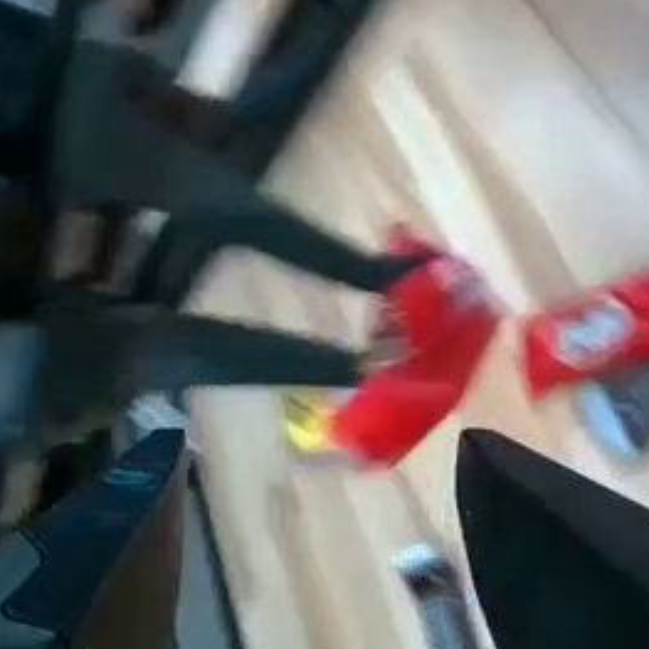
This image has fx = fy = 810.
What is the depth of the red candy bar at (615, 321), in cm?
31.2
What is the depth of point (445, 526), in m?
0.383
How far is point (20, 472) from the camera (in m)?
0.175
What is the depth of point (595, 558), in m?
0.073
